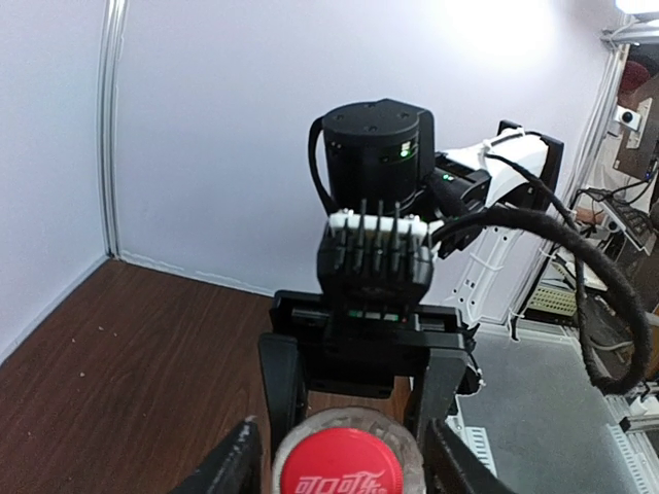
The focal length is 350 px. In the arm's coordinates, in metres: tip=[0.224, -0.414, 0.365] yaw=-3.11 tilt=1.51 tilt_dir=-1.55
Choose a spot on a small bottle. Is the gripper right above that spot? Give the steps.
Small bottle: pixel (348, 450)
Spot straight below the gripper: (342, 437)
Error right in the picture ≈ -0.001 m
Error up in the picture ≈ -0.015 m
Picture right, in the arm's axes = (cos(yaw), sin(yaw)) = (cos(-3.11), sin(-3.11)) = (-1.000, -0.032)
Picture up, in the arm's axes = (-sin(yaw), cos(yaw)) = (0.032, -1.000)
Move = error right · picture right + error up · picture up = -0.001 · (-1.000, -0.032) + (-0.015) · (0.032, -1.000) = (0.001, 0.015) m
Target = tip + move = (0.224, -0.414) + (0.001, 0.015) = (0.225, -0.399) m
Length of the move = √(0.001² + 0.015²) = 0.015 m
Lined up (within 0.02 m)? 0.015 < 0.02, so yes
